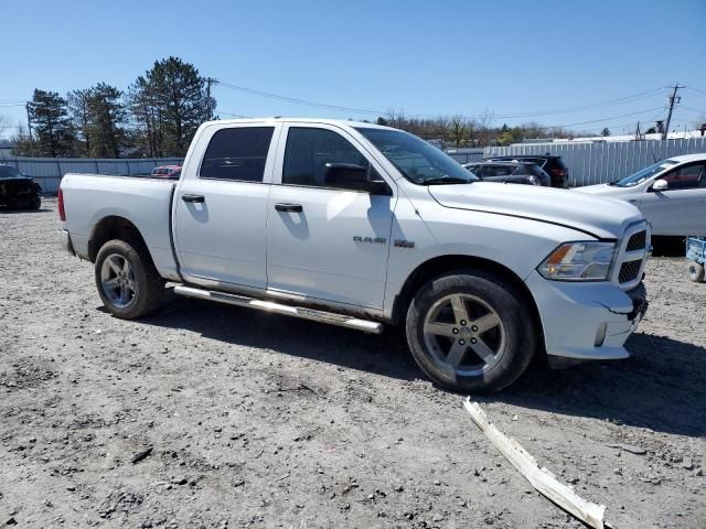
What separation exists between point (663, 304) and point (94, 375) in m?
6.09

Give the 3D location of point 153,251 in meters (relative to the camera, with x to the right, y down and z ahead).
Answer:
(-1.98, -0.13, 5.31)

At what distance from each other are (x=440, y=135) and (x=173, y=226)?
6568cm

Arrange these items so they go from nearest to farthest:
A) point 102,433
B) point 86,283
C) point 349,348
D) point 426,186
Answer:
1. point 102,433
2. point 426,186
3. point 349,348
4. point 86,283

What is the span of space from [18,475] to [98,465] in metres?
0.41

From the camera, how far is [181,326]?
220 inches

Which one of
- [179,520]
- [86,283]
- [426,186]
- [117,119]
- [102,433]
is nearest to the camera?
[179,520]

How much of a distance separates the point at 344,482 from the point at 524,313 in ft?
5.43

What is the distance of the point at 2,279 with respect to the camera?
7.99 meters

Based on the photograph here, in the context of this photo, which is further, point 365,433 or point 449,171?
point 449,171

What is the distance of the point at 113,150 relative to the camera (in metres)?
55.1

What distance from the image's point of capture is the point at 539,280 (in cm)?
353

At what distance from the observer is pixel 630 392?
3.96 meters

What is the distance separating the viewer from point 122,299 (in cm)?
580

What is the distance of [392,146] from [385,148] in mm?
133

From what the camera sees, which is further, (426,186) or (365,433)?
(426,186)

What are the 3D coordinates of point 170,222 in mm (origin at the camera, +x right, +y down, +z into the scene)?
(-1753, -408, 5133)

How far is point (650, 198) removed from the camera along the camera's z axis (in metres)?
9.55

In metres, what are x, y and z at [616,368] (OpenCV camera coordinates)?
(2.15, 0.85, 4.38)

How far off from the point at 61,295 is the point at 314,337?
3844 millimetres

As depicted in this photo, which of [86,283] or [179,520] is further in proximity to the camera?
[86,283]

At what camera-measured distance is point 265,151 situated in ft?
15.6

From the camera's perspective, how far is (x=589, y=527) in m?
2.49
